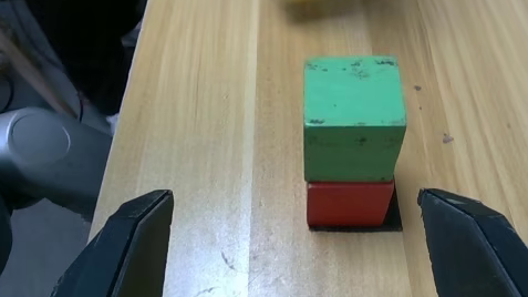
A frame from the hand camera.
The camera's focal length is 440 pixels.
the green block at pixel <353, 102> width (real): 1.5 inches
